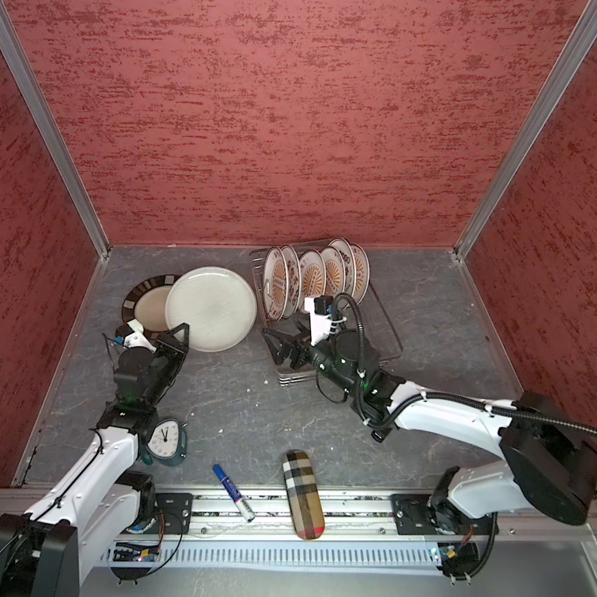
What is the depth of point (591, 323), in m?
0.782
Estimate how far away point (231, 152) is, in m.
1.006
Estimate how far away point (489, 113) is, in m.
0.940
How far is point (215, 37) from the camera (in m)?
0.797
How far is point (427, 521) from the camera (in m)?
0.742
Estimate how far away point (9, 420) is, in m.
0.822
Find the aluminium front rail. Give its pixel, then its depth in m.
(342, 513), 0.765 m
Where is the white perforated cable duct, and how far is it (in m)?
(174, 554), 0.706 m
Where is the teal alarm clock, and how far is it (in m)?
(181, 457), 0.796 m
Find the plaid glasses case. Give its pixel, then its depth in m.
(305, 502), 0.735 m
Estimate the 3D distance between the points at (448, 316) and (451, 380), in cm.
20.0
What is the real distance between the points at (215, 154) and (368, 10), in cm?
47.2
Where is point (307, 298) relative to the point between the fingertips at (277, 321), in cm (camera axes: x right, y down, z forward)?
5.4, -5.1, -8.4
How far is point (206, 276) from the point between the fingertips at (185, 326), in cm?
12.7
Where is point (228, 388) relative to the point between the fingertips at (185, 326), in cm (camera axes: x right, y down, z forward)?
8.6, 16.5, 9.0
